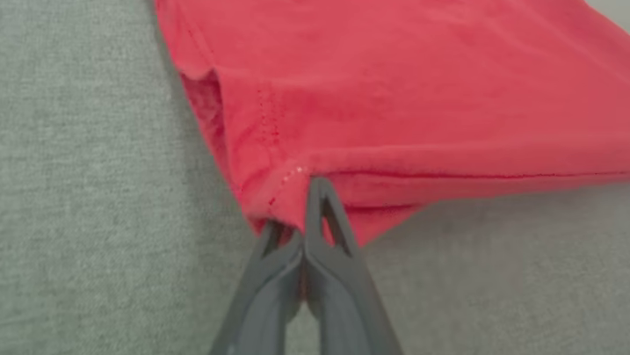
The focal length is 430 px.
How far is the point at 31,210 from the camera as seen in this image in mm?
135

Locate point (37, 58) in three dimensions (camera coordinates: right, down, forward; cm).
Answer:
(-11.5, -5.0, 17.0)

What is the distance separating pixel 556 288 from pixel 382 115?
0.371ft

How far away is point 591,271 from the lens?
210mm

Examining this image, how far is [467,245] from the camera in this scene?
0.191 m

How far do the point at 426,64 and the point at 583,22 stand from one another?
0.158 metres

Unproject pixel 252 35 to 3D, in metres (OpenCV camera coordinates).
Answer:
(-0.029, -0.068, 0.202)

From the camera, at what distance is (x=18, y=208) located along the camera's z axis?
134 millimetres

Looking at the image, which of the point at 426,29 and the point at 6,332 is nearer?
the point at 6,332

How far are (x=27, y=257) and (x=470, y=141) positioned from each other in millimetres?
180

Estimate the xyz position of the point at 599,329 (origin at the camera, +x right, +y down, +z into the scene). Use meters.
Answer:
(0.130, 0.069, 0.192)

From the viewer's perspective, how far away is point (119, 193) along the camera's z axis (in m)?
0.148

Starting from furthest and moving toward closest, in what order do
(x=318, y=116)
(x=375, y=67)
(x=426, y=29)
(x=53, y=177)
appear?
(x=426, y=29) → (x=375, y=67) → (x=318, y=116) → (x=53, y=177)

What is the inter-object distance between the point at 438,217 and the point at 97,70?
0.529 ft

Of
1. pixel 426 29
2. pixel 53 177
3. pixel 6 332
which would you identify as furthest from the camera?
pixel 426 29

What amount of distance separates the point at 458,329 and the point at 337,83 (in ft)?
0.380

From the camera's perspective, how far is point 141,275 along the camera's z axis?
5.37 inches

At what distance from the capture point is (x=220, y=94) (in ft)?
0.556

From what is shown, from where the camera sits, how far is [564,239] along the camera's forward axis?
215 mm

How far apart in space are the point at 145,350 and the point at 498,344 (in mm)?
133

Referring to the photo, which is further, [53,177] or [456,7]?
[456,7]

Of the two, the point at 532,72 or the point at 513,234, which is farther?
the point at 532,72

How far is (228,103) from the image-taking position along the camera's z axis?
0.167 m
